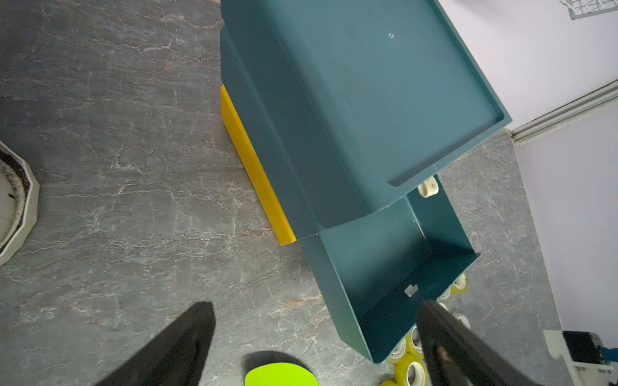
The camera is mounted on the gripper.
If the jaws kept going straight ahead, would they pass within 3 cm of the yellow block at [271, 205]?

Nope

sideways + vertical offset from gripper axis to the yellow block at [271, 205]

Left: 5.0 cm, down: 4.9 cm

